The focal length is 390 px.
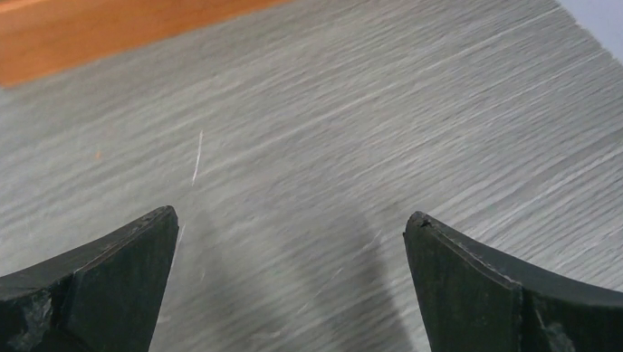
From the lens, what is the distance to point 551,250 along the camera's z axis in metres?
0.19

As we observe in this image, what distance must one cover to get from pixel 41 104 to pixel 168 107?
0.07m

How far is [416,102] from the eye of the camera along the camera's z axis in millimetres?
217

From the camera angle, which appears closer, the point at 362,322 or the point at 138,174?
the point at 362,322

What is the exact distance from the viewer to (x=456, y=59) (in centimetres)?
23.0

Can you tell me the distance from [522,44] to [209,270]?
21.8 cm

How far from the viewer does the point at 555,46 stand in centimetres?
23.5

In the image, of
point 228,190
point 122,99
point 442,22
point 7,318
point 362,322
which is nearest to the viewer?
point 7,318

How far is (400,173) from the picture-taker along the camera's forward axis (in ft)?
0.66

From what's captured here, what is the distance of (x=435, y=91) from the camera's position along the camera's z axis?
0.724 ft

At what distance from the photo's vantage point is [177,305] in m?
0.17

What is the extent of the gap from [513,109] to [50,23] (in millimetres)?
250

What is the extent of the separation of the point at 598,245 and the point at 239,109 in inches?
7.46

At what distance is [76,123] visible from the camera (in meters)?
0.21

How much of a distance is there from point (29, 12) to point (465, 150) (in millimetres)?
231

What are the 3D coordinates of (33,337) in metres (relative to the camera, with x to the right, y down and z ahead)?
(-0.050, 0.029, 0.068)

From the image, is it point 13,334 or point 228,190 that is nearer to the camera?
point 13,334

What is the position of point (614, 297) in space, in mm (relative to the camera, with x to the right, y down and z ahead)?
(54, 22, 72)

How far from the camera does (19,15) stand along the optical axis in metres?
0.19

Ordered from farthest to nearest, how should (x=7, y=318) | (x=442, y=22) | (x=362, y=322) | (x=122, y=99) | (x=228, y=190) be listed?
1. (x=442, y=22)
2. (x=122, y=99)
3. (x=228, y=190)
4. (x=362, y=322)
5. (x=7, y=318)

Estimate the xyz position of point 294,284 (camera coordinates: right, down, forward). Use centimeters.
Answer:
(-0.8, 4.9, 17.9)

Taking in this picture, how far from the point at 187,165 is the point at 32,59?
4.30 inches

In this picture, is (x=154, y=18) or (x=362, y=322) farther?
(x=154, y=18)
